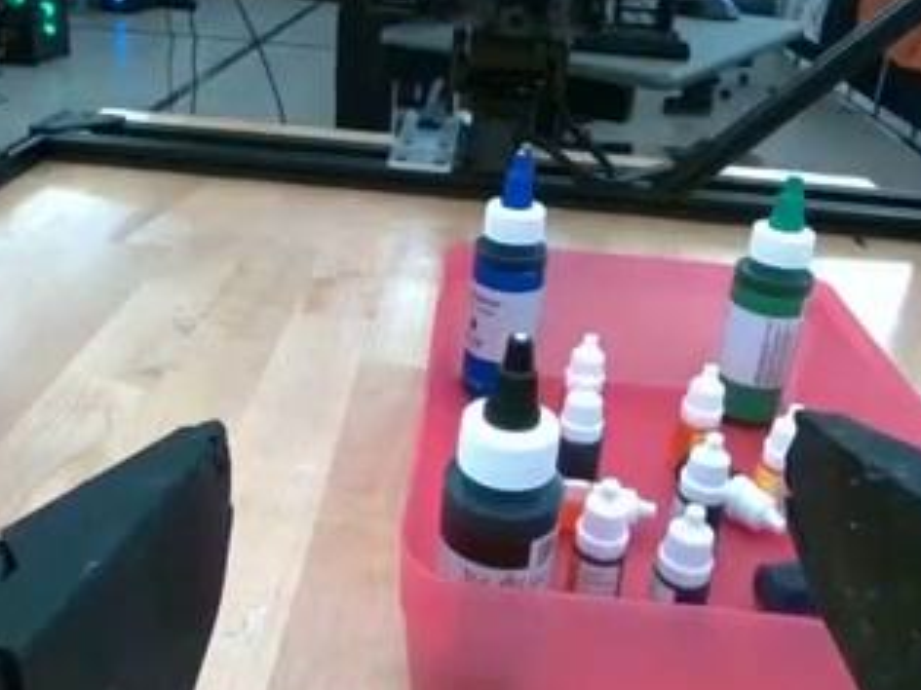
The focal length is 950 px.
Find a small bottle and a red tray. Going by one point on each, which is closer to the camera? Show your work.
Small bottle: at (773, 282), depth ~ 42.4 cm
Red tray: at (612, 685), depth ~ 25.8 cm
Comparison: 25.8 < 42.4
Closer: red tray
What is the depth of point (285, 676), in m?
0.296
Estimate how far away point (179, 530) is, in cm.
8.7
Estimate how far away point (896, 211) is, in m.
0.747
